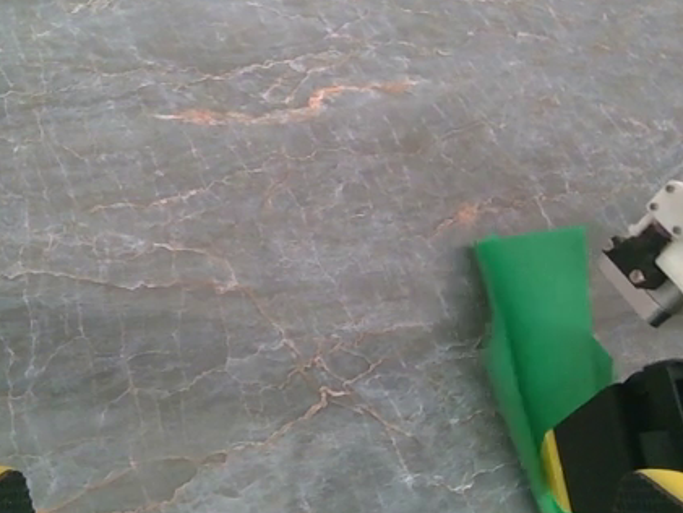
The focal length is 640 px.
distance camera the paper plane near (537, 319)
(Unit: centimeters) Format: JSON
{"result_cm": 34.6}

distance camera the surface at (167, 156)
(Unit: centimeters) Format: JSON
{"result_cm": 32.2}

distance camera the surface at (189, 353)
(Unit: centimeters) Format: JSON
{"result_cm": 27.5}

